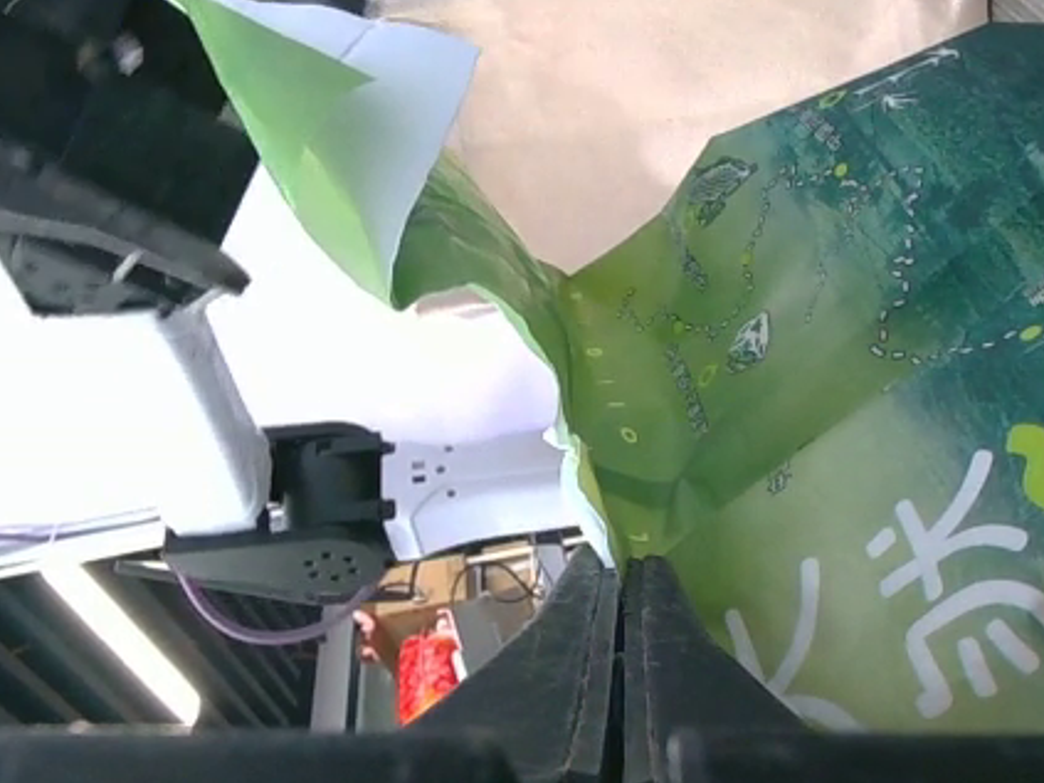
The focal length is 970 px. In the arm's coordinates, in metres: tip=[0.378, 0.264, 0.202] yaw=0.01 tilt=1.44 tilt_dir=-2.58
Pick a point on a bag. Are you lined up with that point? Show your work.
Bag: at (1000, 379)
Going straight down, the gripper lands at: (722, 542)
Offset right in the image ≈ -0.017 m, ignoring height (the point only appears right of the landing spot because of the viewpoint)
Offset up in the image ≈ 0.009 m
Image right, in the arm's axes = (cos(yaw), sin(yaw)) = (cos(0.01), sin(0.01)) = (1.000, 0.010)
Image up, in the arm's axes = (-sin(yaw), cos(yaw)) = (-0.010, 1.000)
Move = offset right × image right + offset up × image up = -0.017 × (1.000, 0.010) + 0.009 × (-0.010, 1.000) = (-0.017, 0.009) m
Target = tip + move = (0.378, 0.264) + (-0.017, 0.009) = (0.361, 0.273) m
Distance to move = √((-0.017)² + 0.009²) = 0.019 m
Lined up (within 0.02 m)? 0.019 < 0.02, so yes
